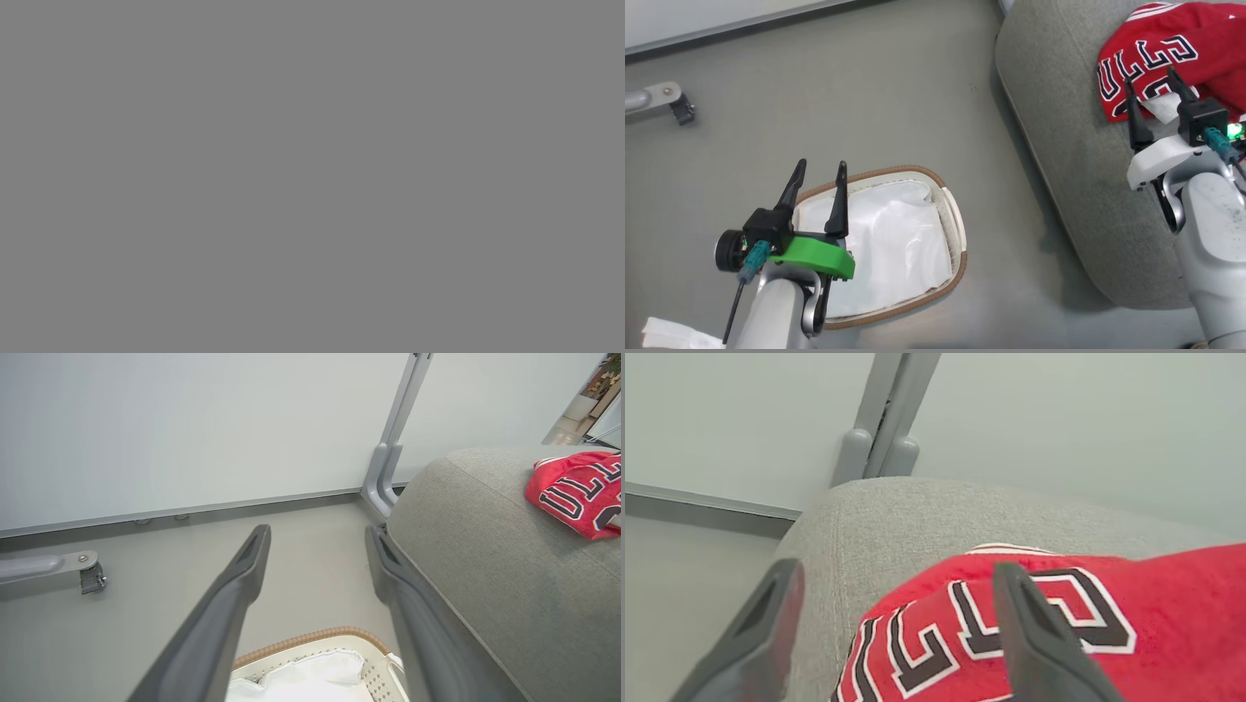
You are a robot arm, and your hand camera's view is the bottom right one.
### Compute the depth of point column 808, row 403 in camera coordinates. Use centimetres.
59.4

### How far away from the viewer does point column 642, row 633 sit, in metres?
0.540

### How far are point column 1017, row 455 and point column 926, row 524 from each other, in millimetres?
417

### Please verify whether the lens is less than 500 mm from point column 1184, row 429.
no

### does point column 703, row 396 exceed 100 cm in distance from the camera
no

